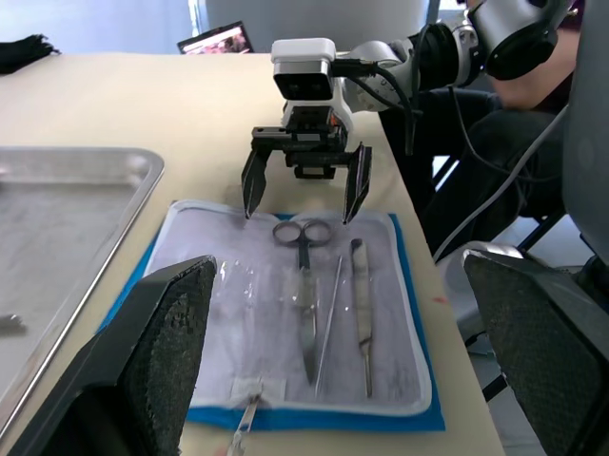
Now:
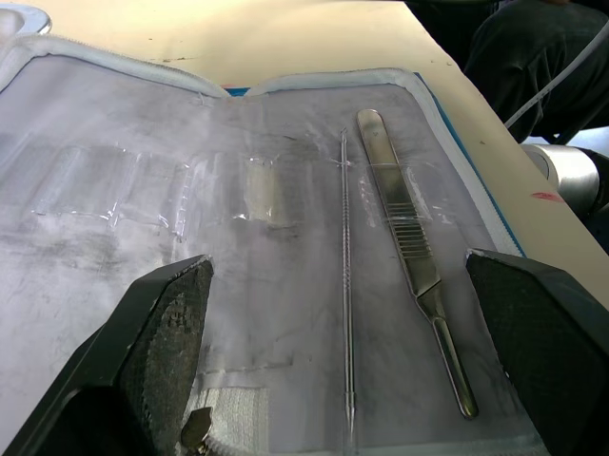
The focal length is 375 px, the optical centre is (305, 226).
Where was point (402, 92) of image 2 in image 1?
[382, 227]
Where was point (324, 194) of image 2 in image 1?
[325, 289]
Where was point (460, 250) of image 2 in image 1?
[388, 324]
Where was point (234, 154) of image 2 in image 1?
[281, 262]
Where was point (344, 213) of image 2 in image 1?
[334, 300]
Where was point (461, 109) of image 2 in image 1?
[417, 239]
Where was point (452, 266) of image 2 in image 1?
[382, 332]
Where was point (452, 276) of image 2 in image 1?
[381, 337]
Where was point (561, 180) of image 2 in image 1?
hidden
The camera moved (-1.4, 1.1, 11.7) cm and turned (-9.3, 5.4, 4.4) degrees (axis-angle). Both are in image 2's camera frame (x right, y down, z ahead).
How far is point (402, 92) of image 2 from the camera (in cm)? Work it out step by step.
Match in image 1: (382, 227)
Lens distortion: small
Corrected for the turn = (382, 227) rotated by (9.3, -5.4, -4.4) degrees = (344, 161)
Parallax in y = 161 − 92 = 69 px
Pixels from centre = 161 − 226 = -65 px
Depth = (focal length × move down − pixels from centre × move ahead) / parallax = (375 × 1.1 − (-65) × 11.7) / 69 = (412.5 − (-760.5)) / 69 = 1173 / 69 = 17.0 cm
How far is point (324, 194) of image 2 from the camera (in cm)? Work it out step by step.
Match in image 1: (325, 289)
Lens distortion: small
Corrected for the turn = (325, 289) rotated by (9.3, -5.4, -4.4) degrees = (292, 227)
Parallax in y = 227 − 194 = 33 px
Pixels from centre = 227 − 226 = 1 px
Depth = (focal length × move down − pixels from centre × move ahead) / parallax = (375 × 1.1 − 1 × 11.7) / 33 = (412.5 − 11.7) / 33 = 400.8 / 33 = 12.1 cm
